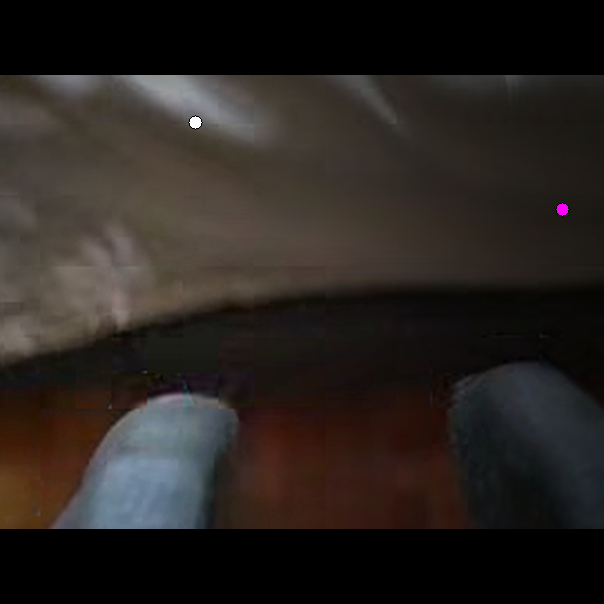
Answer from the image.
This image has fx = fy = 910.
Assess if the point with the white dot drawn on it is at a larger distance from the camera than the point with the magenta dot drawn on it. No.
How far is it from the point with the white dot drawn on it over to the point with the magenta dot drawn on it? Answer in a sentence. The actual distance between the point with the white dot drawn on it and the point with the magenta dot drawn on it is close to 15.8 cm.
